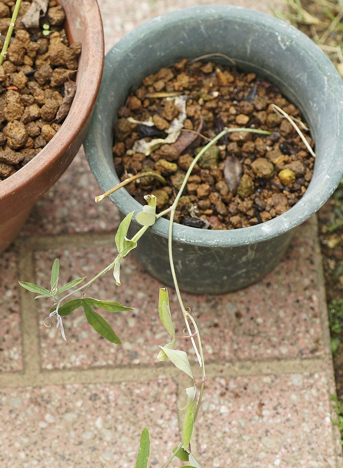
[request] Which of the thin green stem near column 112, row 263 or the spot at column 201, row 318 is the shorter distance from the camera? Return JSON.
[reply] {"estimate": "thin green stem near column 112, row 263"}
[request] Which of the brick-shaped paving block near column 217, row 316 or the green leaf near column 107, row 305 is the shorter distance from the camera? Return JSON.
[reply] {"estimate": "green leaf"}
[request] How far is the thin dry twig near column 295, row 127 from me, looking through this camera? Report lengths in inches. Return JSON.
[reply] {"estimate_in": 21.3}
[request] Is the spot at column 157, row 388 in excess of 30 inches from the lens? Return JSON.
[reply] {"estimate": false}
